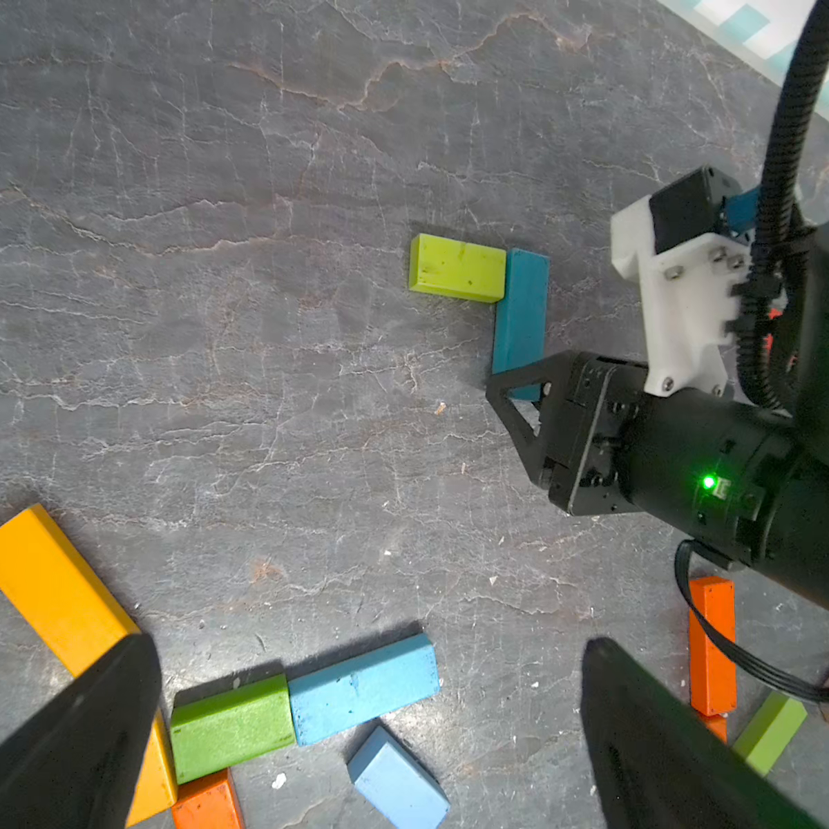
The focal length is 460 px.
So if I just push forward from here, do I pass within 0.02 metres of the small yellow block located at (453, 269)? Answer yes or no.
no

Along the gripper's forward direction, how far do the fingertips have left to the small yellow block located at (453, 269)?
225 millimetres

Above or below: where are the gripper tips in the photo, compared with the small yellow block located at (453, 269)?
below

